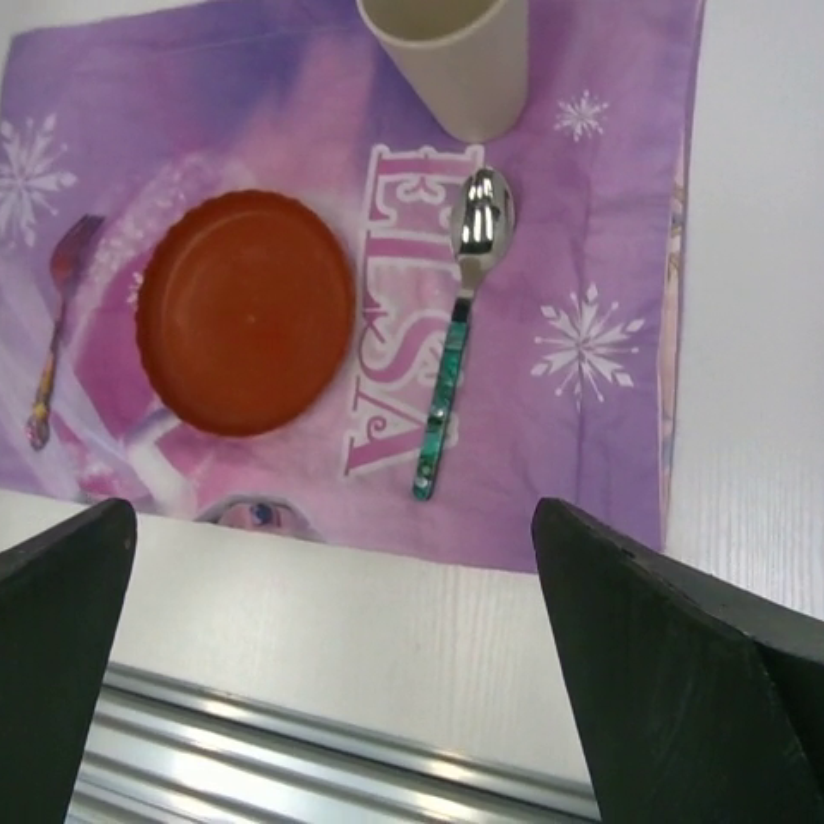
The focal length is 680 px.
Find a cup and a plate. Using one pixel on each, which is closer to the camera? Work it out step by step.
Cup: at (460, 50), depth ≈ 33.7 cm
Plate: at (248, 296), depth ≈ 49.0 cm
Comparison: 33.7 < 49.0
Closer to the camera: cup
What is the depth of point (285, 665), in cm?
45.6
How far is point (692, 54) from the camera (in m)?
0.405
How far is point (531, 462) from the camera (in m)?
0.409
